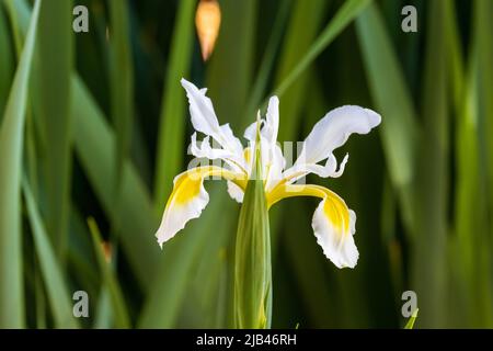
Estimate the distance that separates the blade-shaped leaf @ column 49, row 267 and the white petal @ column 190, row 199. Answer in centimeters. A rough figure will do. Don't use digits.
twenty-seven centimetres
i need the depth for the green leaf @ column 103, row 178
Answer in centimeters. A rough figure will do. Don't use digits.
seventy-nine centimetres
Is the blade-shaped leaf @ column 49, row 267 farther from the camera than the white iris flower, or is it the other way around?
the blade-shaped leaf
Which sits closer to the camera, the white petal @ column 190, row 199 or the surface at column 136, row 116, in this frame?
the white petal @ column 190, row 199
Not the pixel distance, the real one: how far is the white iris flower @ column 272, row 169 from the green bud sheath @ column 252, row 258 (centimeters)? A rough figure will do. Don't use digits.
four centimetres
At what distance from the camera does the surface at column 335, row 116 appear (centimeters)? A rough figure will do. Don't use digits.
fifty centimetres
